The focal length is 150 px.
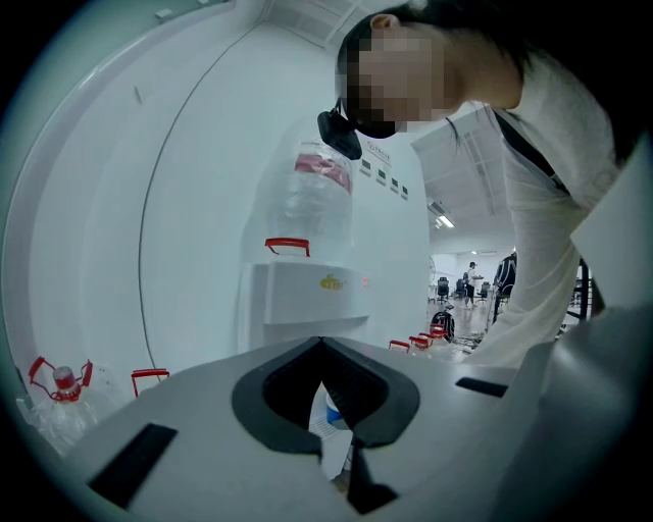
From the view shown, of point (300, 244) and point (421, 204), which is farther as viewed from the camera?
point (421, 204)

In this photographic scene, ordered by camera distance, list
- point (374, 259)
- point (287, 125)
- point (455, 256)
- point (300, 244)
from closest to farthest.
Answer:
point (300, 244) → point (287, 125) → point (374, 259) → point (455, 256)

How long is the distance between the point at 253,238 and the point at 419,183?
60.46 inches

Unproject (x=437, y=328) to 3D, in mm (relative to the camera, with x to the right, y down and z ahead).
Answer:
(807, 506, 928)

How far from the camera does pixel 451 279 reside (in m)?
5.043

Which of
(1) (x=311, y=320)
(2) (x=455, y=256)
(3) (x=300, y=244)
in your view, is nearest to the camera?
(1) (x=311, y=320)

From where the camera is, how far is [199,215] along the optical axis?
0.387 metres

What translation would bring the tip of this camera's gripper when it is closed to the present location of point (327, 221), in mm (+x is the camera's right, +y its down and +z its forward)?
(-8, -149, 265)

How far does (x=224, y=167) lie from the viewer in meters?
0.423

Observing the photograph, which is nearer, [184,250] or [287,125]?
[184,250]

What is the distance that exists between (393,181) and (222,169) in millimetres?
1026

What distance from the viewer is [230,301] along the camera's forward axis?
1.393ft

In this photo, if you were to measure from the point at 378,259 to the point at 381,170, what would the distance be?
1.972ft

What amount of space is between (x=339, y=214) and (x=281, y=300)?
0.858ft

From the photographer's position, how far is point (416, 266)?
1.084m

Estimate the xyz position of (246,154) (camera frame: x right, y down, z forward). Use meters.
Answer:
(-0.296, -0.389, 0.460)

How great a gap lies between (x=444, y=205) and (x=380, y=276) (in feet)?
17.502

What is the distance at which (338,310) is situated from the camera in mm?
302

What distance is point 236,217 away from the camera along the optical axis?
0.448m

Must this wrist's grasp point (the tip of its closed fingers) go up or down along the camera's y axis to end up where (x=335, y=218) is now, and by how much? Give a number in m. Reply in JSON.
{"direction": "up", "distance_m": 0.160}

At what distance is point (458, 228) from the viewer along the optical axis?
475.3cm

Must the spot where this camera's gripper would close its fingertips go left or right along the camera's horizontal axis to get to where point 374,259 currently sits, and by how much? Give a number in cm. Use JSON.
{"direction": "right", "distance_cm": 25.2}

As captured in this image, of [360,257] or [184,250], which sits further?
[360,257]

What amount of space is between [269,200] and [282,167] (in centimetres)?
9.6

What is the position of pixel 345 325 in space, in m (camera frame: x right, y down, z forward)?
(0.043, 0.156, 0.345)

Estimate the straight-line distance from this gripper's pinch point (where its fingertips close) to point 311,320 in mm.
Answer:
175

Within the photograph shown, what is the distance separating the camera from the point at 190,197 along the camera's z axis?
0.368 m
